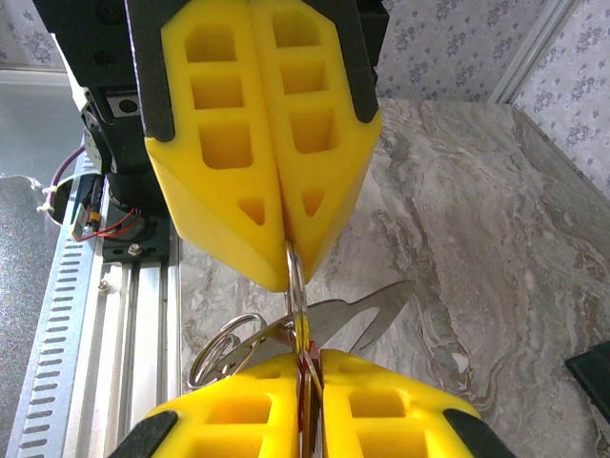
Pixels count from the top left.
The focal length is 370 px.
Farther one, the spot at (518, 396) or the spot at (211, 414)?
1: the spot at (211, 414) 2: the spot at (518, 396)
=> 2
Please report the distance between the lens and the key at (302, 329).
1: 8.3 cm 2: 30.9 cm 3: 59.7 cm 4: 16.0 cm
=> 1
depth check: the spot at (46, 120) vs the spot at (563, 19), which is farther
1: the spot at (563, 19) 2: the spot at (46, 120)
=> 1
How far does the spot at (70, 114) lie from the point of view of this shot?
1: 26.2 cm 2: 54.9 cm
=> 2
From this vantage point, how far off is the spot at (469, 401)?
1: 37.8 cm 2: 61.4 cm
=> 1
